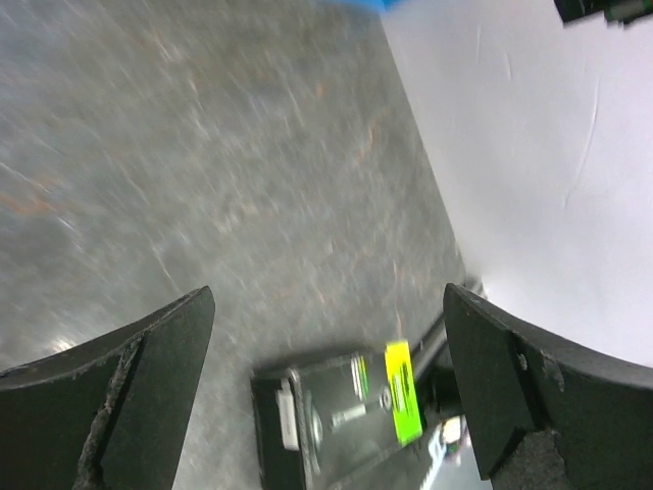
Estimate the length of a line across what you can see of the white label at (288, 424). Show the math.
Physical span ≈ 4.4 cm
Edges: (284, 391), (291, 449)
Apparent span = √((291 - 284)² + (449 - 391)²) = 58 px
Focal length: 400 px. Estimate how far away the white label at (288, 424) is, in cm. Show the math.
Distance from the camera = focal length · physical span / apparent span = 400 · 4.4 / 58 = 30.3 cm
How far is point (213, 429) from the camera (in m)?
0.30
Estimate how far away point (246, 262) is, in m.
0.36
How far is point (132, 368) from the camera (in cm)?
8.9
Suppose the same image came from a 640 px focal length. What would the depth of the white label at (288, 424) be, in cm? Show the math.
Distance from the camera = focal length · physical span / apparent span = 640 · 4.4 / 58 = 48.6 cm
